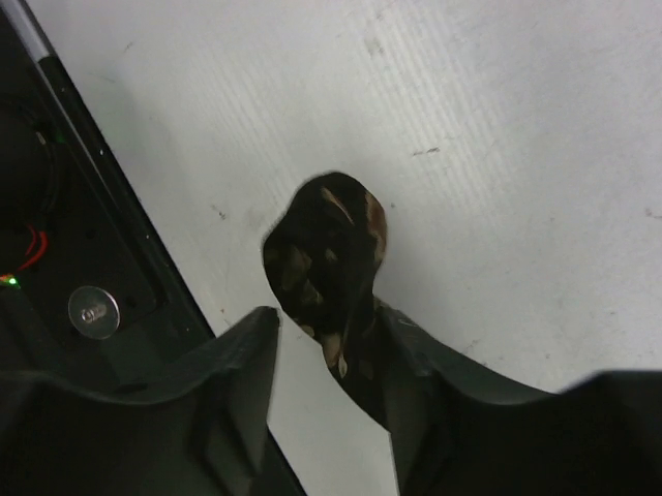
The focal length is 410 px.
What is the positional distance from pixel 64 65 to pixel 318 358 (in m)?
0.196

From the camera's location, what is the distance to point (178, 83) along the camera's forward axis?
0.196m

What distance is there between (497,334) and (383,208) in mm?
83

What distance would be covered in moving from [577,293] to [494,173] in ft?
0.227

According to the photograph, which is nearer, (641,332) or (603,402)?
(603,402)

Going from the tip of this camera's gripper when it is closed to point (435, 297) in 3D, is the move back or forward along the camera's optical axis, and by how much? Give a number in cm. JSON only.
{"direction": "forward", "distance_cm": 4.9}

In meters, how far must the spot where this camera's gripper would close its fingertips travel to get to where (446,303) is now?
0.078

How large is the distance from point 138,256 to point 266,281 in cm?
6.7

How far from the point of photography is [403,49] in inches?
7.06

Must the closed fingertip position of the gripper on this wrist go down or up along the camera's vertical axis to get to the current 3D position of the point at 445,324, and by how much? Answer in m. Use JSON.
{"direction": "down", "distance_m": 0.020}

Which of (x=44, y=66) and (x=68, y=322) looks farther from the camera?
(x=68, y=322)

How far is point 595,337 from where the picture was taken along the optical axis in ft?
0.627

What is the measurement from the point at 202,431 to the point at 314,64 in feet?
0.542

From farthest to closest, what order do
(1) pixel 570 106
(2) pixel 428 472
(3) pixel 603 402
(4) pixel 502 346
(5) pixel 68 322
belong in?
(5) pixel 68 322
(4) pixel 502 346
(1) pixel 570 106
(2) pixel 428 472
(3) pixel 603 402

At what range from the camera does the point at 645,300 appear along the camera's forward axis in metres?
0.185

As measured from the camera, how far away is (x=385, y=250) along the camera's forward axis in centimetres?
19.4

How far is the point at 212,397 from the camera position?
72 mm

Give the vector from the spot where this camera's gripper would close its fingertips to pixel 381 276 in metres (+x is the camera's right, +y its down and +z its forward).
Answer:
(0.028, -0.004, 0.050)

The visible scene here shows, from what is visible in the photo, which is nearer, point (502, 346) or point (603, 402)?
point (603, 402)

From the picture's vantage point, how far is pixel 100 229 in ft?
0.671

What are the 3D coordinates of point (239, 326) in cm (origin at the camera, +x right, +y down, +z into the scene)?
(-2.6, 2.3, 11.7)

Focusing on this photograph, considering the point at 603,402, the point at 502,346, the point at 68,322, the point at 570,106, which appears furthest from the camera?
the point at 68,322

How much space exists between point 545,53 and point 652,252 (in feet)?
0.330

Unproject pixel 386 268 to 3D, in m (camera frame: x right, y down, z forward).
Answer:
(0.028, 0.010, 0.199)

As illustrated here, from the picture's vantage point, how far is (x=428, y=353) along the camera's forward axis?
0.094m

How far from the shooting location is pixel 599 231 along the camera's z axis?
182mm

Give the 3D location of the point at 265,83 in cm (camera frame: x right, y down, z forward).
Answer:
(-3.0, -7.7, 19.0)
